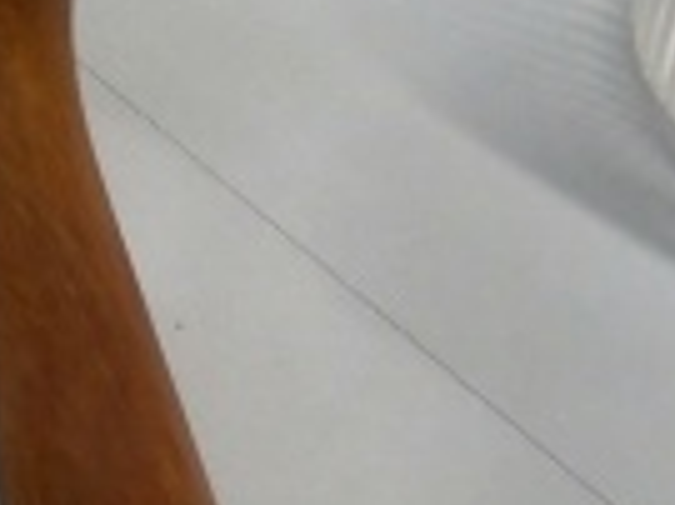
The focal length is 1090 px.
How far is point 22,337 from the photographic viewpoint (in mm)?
112

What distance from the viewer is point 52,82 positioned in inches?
4.53

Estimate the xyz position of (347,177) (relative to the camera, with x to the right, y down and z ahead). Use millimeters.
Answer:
(1, -18, 274)

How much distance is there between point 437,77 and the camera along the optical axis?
0.969 feet

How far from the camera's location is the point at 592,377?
24.2 cm

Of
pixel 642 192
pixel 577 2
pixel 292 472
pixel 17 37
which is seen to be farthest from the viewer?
pixel 577 2

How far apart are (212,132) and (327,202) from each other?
37mm

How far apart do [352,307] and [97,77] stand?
0.102 metres

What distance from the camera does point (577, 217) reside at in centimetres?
26.8

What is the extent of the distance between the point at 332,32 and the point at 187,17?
0.134 ft

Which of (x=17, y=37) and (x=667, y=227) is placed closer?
(x=17, y=37)

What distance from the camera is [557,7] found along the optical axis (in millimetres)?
311

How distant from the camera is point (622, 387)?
0.240 meters

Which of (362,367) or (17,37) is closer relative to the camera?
(17,37)

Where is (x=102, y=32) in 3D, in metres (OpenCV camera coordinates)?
(-0.067, -0.062, 0.306)

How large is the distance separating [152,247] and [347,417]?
6.4cm

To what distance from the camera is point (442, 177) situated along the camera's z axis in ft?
0.900
